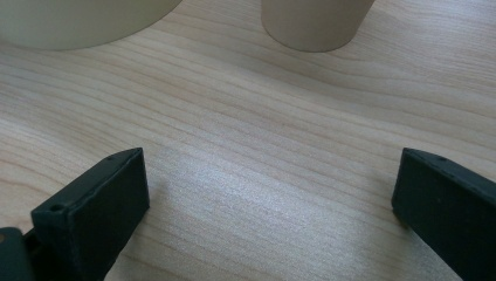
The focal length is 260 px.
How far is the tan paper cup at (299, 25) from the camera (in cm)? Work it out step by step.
Actual span ≈ 4.7 cm
Endpoints: (264, 25), (358, 25)
Span in pixels = 358 − 264 = 94 px
Distance from the camera = focal length × actual span ÷ span in pixels = 260 × 4.7 ÷ 94 = 13.0 cm
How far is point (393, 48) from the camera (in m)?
0.134
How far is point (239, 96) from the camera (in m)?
0.121
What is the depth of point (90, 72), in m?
0.128
